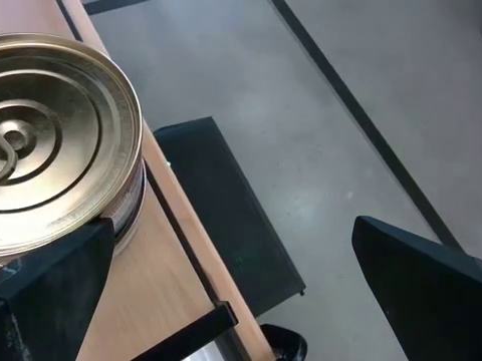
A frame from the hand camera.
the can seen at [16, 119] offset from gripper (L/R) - 7.9 cm left
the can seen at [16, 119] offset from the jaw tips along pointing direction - 1.8 cm
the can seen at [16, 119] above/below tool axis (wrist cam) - 3.5 cm up
